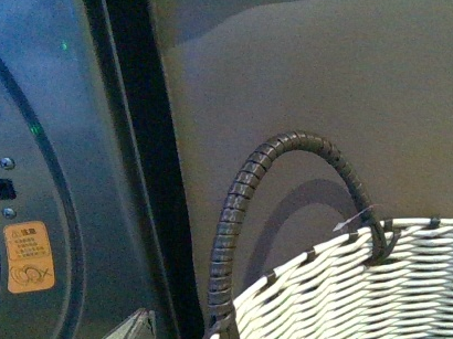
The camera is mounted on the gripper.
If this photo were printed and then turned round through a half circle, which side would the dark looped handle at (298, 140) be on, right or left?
Left.
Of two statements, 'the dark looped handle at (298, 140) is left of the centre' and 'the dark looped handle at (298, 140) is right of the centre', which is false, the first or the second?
The first.
